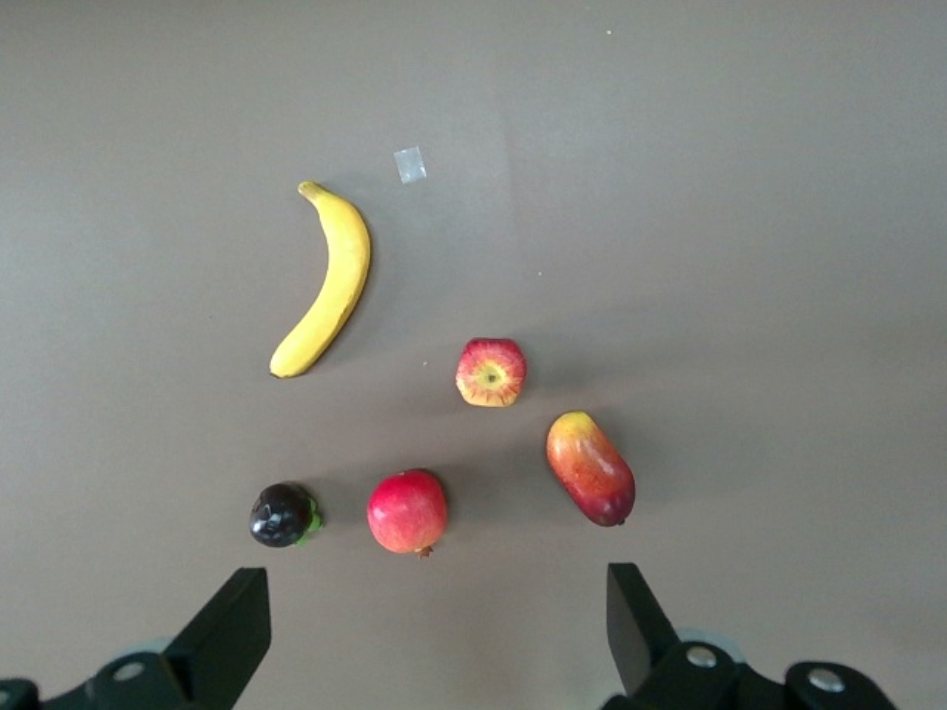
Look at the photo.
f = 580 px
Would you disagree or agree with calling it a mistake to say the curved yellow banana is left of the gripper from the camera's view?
disagree
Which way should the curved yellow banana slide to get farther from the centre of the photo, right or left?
left
